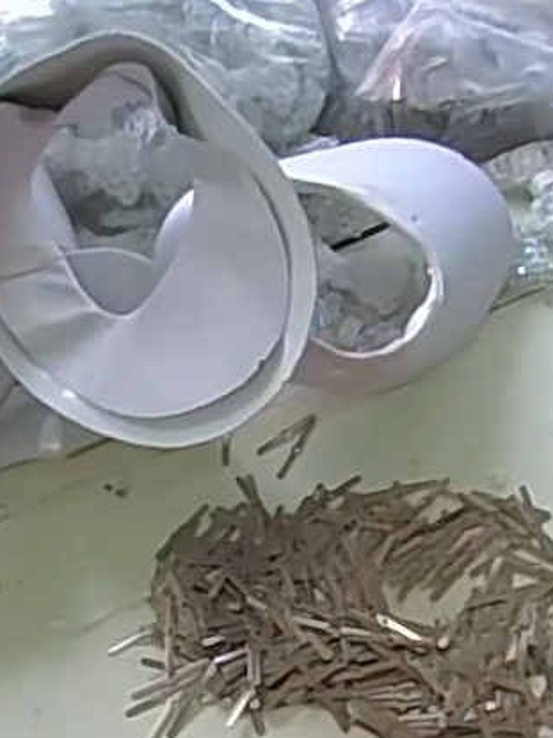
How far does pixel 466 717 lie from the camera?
1.169ft

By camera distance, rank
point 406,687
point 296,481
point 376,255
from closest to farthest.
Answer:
point 406,687 → point 296,481 → point 376,255

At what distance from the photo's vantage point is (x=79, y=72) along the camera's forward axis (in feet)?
1.207

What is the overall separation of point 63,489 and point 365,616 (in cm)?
12.7

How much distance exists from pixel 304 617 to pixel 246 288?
0.119m

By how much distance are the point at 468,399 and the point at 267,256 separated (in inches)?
5.21

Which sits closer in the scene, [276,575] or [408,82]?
[276,575]

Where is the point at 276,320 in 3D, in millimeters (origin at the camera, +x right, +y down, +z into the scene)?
(0, -15, 337)

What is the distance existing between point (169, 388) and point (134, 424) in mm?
18

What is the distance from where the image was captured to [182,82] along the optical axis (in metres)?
0.344

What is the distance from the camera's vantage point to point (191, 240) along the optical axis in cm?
36.5

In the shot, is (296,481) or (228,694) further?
(296,481)

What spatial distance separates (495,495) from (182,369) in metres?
0.133

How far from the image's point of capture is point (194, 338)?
357 millimetres

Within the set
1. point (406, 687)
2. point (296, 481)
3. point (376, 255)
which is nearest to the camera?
point (406, 687)

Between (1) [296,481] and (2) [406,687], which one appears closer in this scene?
(2) [406,687]

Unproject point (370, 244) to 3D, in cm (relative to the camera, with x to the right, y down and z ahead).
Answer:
(4.1, -5.5, 48.0)

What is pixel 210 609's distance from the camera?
382 mm

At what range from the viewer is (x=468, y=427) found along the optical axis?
425 millimetres

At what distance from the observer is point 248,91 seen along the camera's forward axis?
475mm

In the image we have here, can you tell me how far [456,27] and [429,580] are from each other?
26.2 cm

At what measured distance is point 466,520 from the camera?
401mm

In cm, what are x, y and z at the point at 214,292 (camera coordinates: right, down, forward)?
(-2.1, -2.5, 35.6)
